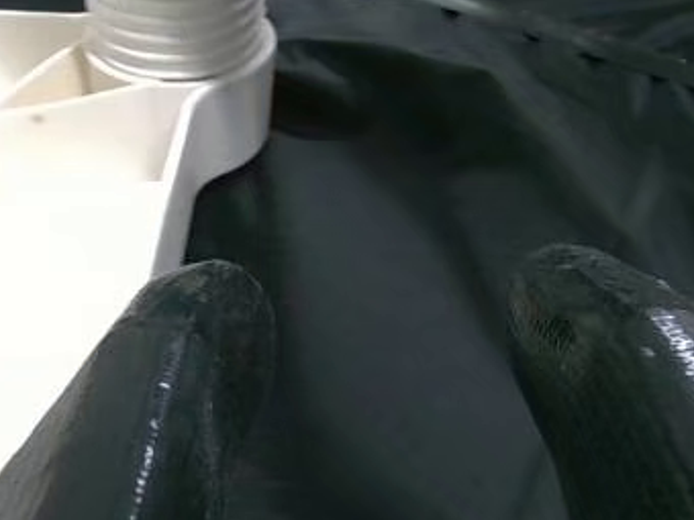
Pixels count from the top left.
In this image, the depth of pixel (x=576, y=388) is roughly three inches.
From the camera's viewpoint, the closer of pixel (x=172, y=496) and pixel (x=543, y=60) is pixel (x=172, y=496).
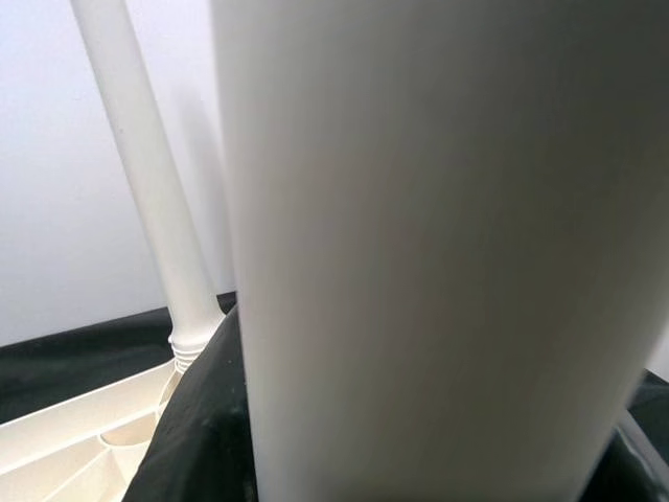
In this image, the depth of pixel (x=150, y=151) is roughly twelve inches.
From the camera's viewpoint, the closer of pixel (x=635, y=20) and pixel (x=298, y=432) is pixel (x=635, y=20).
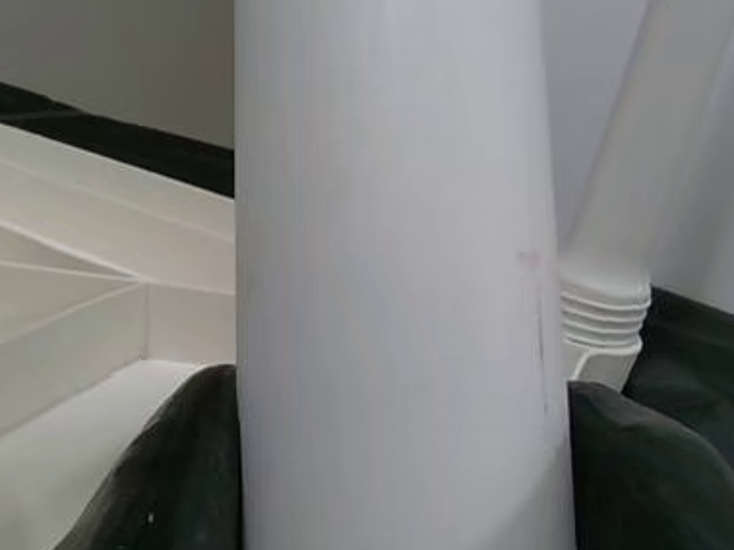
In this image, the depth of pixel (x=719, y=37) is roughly thirteen inches.
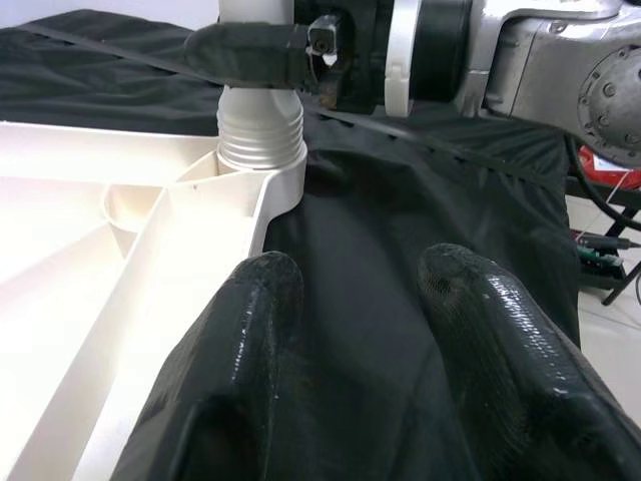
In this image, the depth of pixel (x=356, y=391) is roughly seven inches.
